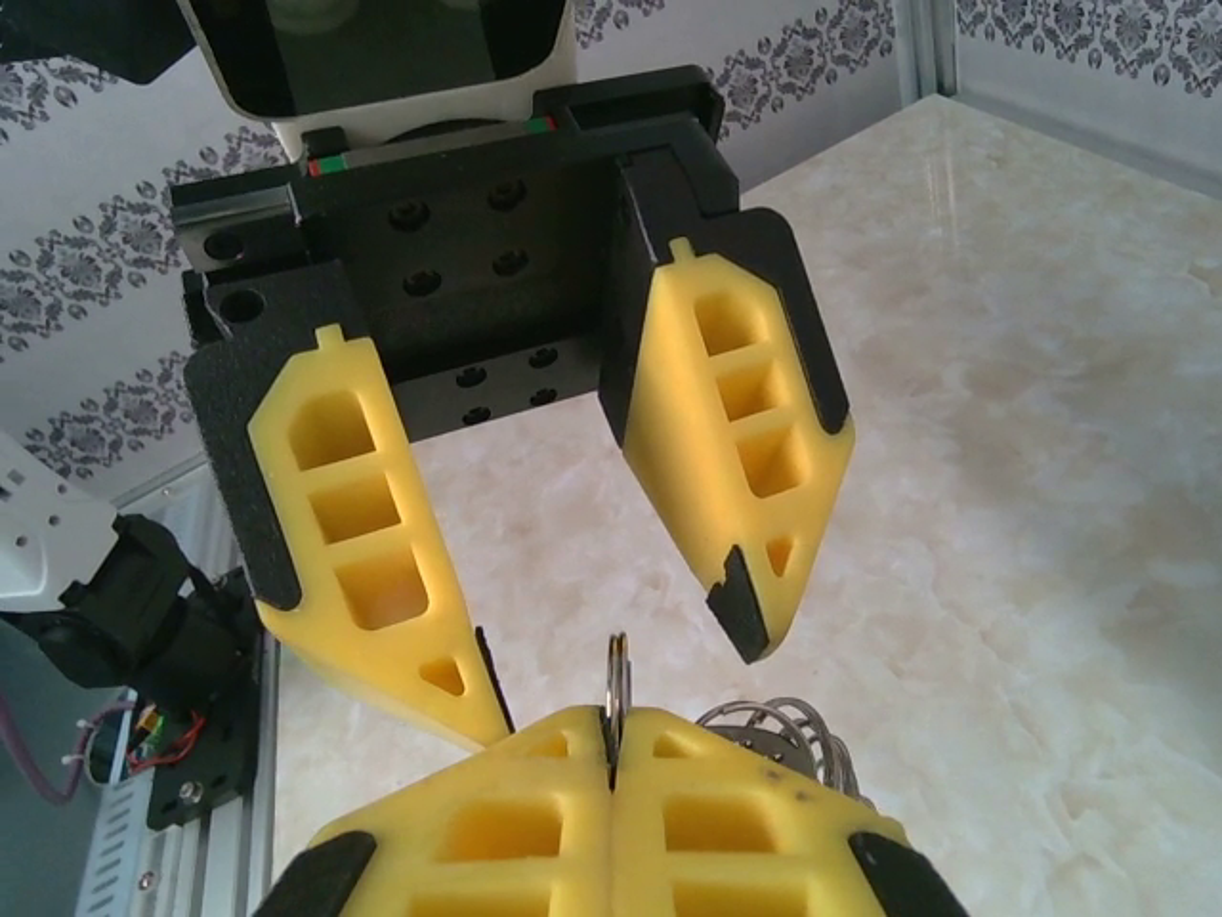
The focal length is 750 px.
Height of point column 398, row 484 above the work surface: 0.291 m
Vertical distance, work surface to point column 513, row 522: 0.000 m
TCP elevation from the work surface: 0.269 m
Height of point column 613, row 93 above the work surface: 0.307 m
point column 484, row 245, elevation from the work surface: 0.299 m
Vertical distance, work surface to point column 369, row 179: 0.318 m
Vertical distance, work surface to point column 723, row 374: 0.277 m
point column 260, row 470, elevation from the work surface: 0.302 m
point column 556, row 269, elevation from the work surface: 0.286 m
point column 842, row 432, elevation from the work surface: 0.262 m
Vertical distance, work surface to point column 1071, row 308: 0.000 m
